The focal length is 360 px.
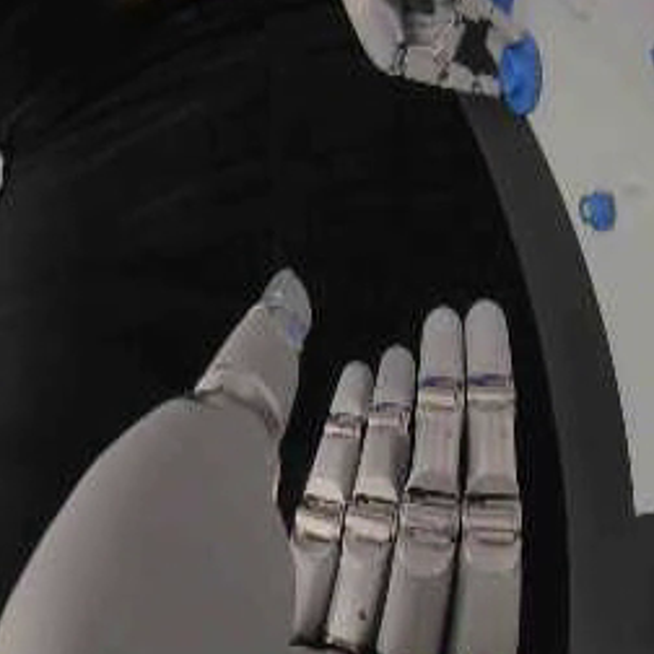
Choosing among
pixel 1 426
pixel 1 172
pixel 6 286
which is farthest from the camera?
pixel 1 172

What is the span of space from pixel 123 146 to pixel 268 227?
0.66 m

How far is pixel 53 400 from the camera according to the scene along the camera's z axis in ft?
2.21

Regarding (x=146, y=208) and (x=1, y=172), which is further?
(x=1, y=172)

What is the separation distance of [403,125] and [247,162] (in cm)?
38.2

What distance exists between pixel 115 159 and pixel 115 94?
37.8 cm

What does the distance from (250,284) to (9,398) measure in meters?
0.73

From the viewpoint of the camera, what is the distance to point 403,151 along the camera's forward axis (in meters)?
0.79

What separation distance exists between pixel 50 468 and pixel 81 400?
5.98 inches

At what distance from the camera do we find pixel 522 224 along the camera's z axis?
35.3 cm

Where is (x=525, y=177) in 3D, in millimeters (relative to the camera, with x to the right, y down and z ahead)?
(202, -128, 333)

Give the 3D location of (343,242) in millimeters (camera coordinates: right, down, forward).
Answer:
(36, -136, 719)

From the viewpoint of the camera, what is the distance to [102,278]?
79.8 centimetres

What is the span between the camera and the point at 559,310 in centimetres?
29.8

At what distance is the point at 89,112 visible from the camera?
45.79 inches

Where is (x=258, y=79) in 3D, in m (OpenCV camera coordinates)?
(-0.177, -0.617, 1.004)

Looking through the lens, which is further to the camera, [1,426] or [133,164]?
[133,164]

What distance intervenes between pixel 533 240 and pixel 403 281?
0.33 meters

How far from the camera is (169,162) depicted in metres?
0.92

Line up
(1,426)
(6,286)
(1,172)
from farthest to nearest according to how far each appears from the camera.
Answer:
(1,172)
(6,286)
(1,426)

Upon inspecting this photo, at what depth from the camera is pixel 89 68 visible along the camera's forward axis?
41.03 inches

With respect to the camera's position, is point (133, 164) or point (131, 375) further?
point (133, 164)

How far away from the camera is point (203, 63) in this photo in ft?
3.61
